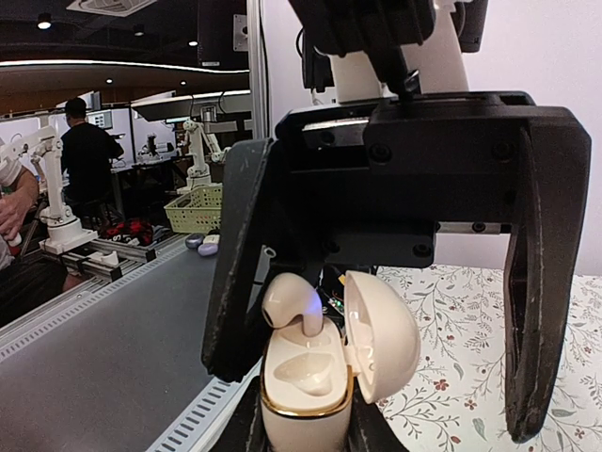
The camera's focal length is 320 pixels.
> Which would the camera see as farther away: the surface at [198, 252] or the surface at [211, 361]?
The surface at [198, 252]
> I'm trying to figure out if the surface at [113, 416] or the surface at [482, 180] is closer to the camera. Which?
The surface at [482, 180]
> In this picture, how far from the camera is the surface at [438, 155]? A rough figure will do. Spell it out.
Nine centimetres
